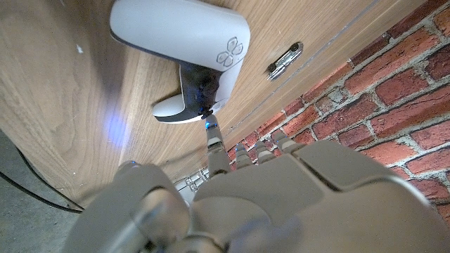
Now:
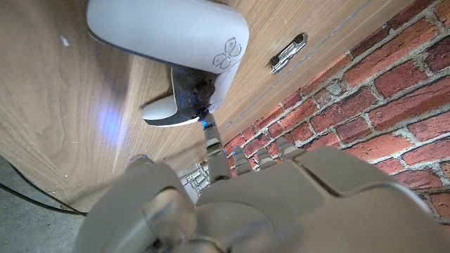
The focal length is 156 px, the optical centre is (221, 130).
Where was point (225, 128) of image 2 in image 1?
[227, 133]
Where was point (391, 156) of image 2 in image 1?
[395, 164]
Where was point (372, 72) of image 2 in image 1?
[373, 79]
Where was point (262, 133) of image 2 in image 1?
[265, 140]
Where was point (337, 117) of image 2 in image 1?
[339, 124]
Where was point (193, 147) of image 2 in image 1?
[195, 151]
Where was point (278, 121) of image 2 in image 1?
[281, 127]
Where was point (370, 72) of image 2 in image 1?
[371, 79]
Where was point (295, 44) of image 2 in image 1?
[291, 52]
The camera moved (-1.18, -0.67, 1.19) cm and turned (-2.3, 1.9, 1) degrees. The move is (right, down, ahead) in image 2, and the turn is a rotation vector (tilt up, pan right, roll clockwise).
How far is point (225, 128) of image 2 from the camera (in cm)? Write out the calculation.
In image 1: (227, 133)
Lens distortion: small
With the camera's turn undone = (227, 133) rotated by (2.3, -1.9, -1) degrees = (222, 127)
Shift in x = 222 - 225 = -3 px, too small to triangulate
Estimated depth ≈ 58.2 cm
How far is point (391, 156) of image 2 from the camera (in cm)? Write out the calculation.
In image 1: (395, 164)
Lens distortion: small
With the camera's turn undone = (395, 164) rotated by (2.3, -1.9, -1) degrees = (383, 154)
Shift in x = 383 - 391 = -8 px, too small to triangulate
Estimated depth ≈ 44.4 cm
